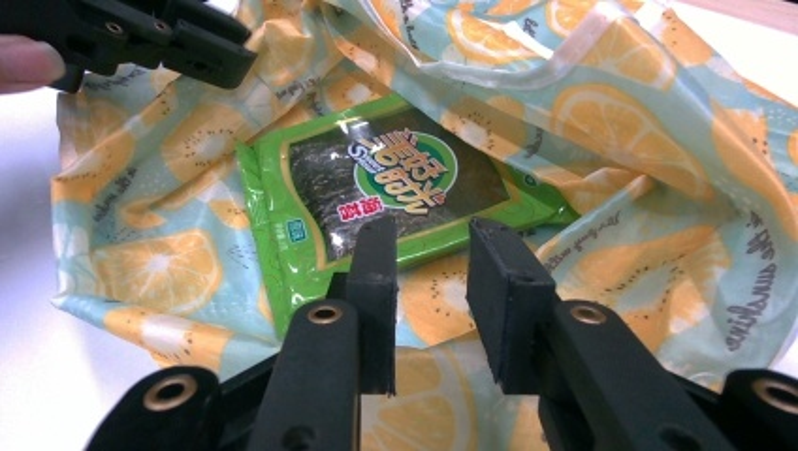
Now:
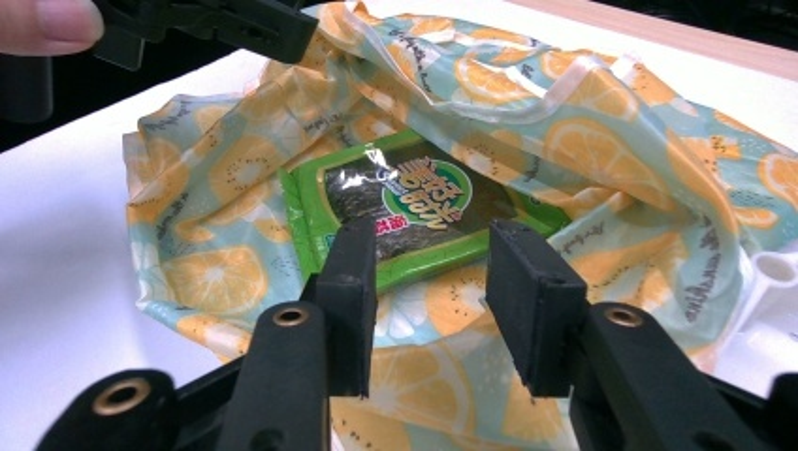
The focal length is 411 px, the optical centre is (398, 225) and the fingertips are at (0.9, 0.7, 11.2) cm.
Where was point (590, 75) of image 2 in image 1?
[612, 27]
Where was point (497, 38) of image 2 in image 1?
out of view
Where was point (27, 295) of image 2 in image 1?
out of view
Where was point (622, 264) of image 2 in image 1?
[640, 263]
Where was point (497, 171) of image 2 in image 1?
[493, 145]
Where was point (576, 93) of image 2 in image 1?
[594, 51]
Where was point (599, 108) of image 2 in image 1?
[623, 71]
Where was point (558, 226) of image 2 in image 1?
[555, 211]
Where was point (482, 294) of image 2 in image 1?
[464, 291]
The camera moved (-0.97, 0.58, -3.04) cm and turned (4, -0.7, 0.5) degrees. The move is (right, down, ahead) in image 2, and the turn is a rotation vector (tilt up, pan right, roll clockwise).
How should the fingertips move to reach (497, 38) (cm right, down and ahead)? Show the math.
Match in image 1: out of view, so can't triangulate
Depth ≈ 31.5 cm
Right of the camera ≈ 7.7 cm
Down from the camera ≈ -14.5 cm
From the fingertips = (right, down, depth) − fingertips = (7.7, -14.5, 31.5) − (0.9, 0.7, 11.2) = (6.8, -15.2, 20.3) cm
Between the fingers? no
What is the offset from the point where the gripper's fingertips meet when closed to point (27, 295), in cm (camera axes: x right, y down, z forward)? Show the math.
Match in image 1: out of view, so can't triangulate
Depth ≈ 23.5 cm
Right of the camera ≈ -21.4 cm
Down from the camera ≈ 4.1 cm
From the fingertips = (right, down, depth) − fingertips = (-21.4, 4.1, 23.5) − (0.9, 0.7, 11.2) = (-22.3, 3.4, 12.3) cm
Between the fingers? no
